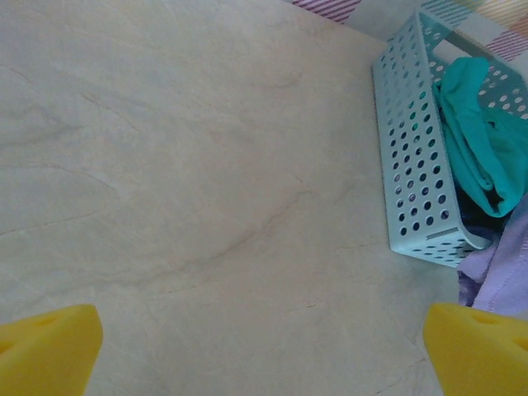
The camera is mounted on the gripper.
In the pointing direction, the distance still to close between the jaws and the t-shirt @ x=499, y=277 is 132 millimetres.
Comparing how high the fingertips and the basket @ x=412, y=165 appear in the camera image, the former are lower.
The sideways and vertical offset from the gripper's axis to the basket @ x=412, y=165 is 152 millimetres right and 38 millimetres down.
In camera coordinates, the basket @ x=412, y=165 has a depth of 321 millimetres.
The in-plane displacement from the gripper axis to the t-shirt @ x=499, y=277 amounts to 190 millimetres right and 95 millimetres down.
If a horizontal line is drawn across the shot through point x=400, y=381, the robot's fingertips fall above it.
